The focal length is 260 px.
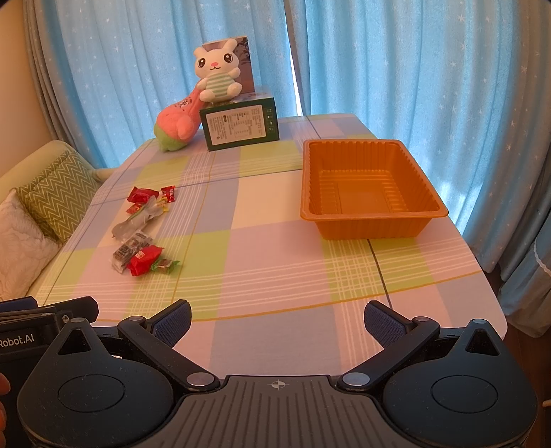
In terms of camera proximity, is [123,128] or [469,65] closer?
[469,65]

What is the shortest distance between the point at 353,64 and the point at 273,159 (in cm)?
52.1

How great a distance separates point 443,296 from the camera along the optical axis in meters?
0.297

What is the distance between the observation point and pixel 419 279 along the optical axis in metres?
0.324

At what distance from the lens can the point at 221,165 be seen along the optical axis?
2.122 ft

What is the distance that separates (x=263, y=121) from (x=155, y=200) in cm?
36.3

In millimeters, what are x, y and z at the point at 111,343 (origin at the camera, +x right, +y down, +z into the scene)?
(-57, 40, 72)

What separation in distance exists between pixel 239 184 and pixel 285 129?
12.74 inches

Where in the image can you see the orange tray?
(371, 213)

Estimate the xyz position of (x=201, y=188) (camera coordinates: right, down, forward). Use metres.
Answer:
(-0.164, -0.079, 0.575)

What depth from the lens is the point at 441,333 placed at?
7.4cm

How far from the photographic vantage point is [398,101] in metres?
0.834

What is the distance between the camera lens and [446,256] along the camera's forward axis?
13.62 inches

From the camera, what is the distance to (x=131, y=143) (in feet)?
4.206

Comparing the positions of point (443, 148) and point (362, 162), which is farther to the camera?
point (443, 148)

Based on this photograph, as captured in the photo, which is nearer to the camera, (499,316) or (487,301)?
(499,316)

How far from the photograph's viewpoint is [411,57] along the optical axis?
0.702 metres

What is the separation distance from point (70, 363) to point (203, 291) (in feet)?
1.043
